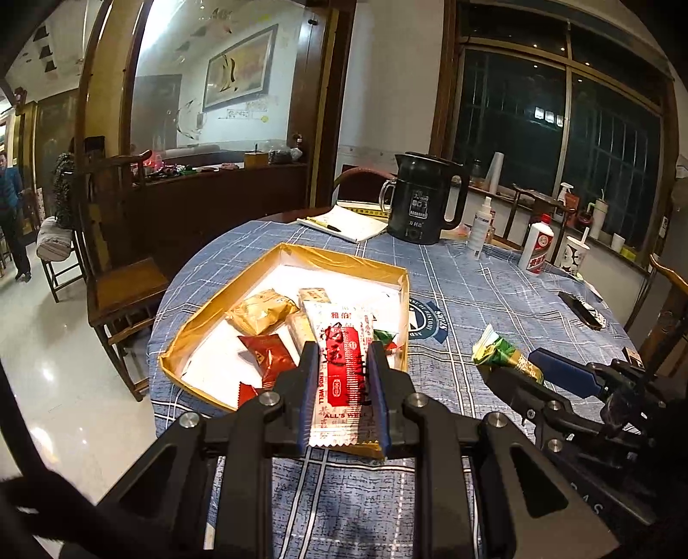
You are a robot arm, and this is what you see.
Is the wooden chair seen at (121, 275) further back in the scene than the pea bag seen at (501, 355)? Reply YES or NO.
YES

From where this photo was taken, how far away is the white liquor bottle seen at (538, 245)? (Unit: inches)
22.6

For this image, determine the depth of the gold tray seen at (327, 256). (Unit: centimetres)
44.8

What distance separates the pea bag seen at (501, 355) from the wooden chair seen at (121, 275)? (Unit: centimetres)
127.2

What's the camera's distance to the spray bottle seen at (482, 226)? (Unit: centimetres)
58.7

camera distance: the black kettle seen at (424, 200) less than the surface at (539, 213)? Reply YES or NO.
YES

